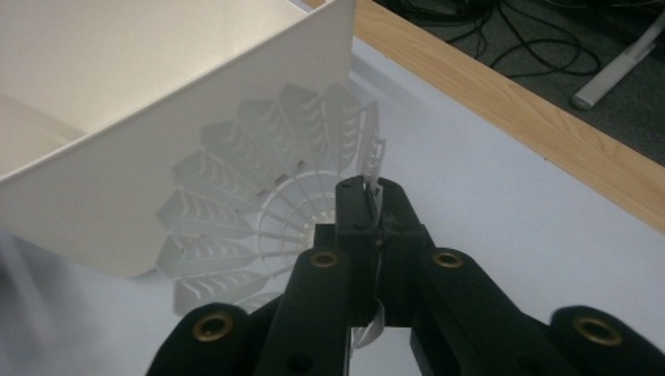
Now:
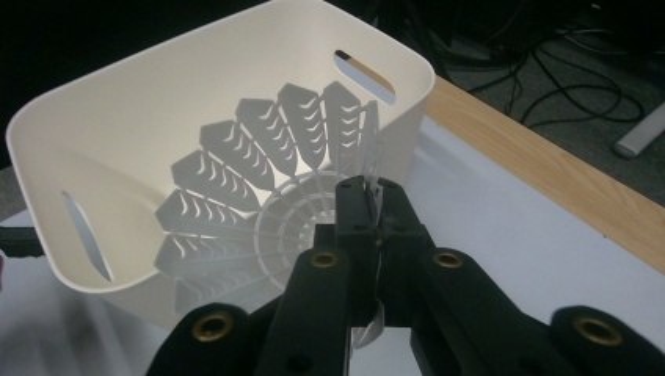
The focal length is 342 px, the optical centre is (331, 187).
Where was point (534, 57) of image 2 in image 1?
[498, 11]
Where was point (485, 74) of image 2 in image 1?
[450, 29]
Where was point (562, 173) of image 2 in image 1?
[510, 103]
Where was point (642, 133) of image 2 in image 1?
[597, 86]
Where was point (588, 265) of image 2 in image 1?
[529, 186]
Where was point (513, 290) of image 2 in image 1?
[455, 213]
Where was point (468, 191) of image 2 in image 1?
[414, 121]
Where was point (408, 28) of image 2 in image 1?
out of view
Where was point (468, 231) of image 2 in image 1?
[412, 159]
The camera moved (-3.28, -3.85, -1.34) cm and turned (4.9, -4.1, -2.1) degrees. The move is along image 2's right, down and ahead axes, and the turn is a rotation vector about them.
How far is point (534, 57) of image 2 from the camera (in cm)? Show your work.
Match in image 1: (498, 11)
Lens distortion: small
Corrected for the turn = (498, 11) rotated by (-4.9, 4.1, 2.1) degrees = (528, 47)
Parallax in y = 47 - 57 = -10 px
Pixels from centre = 47 - 187 = -140 px
Depth = (focal length * move down - pixels from centre * move ahead) / parallax = (342 * (-3.85) - (-140) * (-1.34)) / (-10) = (-1316.7 - 187.6) / (-10) = -1504.3 / (-10) = 150.4 cm
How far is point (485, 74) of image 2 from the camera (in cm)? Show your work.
Match in image 1: (450, 29)
Lens distortion: small
Corrected for the turn = (450, 29) rotated by (-4.9, 4.1, 2.1) degrees = (479, 64)
Parallax in y = 64 - 74 = -10 px
Pixels from centre = 64 - 187 = -123 px
Depth = (focal length * move down - pixels from centre * move ahead) / parallax = (342 * (-3.85) - (-123) * (-1.34)) / (-10) = (-1316.7 - 164.82) / (-10) = -1481.52 / (-10) = 148.2 cm
